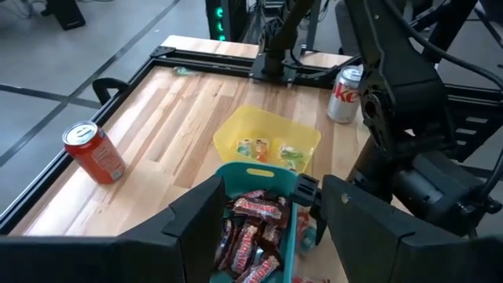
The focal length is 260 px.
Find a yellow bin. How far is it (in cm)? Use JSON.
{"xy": [252, 124], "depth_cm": 57.4}
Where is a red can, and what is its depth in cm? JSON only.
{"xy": [89, 146], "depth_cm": 42.5}
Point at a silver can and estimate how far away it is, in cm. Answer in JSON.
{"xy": [344, 97], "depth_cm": 54.8}
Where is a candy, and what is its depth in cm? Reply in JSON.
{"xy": [261, 270], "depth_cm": 37.1}
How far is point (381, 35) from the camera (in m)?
0.273
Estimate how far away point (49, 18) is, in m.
3.013
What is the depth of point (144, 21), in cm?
293.1
